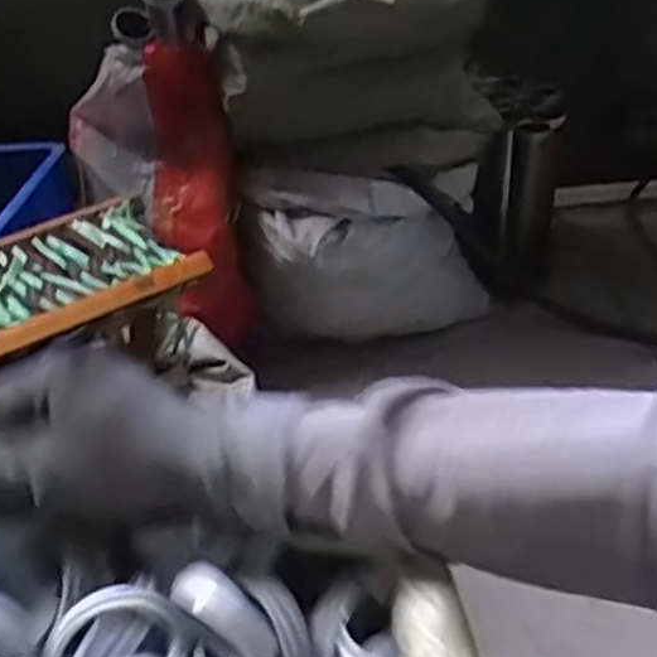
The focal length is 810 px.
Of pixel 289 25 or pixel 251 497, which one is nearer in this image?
pixel 251 497

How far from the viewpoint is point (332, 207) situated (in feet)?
4.256

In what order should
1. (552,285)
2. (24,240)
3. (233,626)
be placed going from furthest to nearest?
1. (552,285)
2. (24,240)
3. (233,626)

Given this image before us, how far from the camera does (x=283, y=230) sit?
4.329 ft

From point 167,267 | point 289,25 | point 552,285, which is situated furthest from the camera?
point 552,285

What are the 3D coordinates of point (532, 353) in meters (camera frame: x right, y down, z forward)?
(0.407, 0.050, 1.610)

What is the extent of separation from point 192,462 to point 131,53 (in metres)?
1.007

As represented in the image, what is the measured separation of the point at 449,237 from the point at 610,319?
0.454 meters

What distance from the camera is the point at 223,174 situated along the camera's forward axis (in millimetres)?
1277

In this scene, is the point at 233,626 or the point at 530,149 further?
the point at 530,149

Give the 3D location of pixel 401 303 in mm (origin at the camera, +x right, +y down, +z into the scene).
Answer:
(134, -46, 1484)

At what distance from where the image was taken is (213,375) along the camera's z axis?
1.214 meters

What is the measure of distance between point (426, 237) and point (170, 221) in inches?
17.07

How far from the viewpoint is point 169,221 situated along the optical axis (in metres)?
1.318

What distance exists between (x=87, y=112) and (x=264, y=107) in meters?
0.335

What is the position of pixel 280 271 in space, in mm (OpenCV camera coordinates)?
(-81, -96, 1364)

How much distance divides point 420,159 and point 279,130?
9.06 inches

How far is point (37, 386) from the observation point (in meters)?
0.397

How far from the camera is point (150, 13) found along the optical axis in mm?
1190

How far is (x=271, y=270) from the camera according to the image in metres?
1.368

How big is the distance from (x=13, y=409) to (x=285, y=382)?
1.110m

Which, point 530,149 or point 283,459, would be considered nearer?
point 283,459

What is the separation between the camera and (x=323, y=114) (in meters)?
1.234
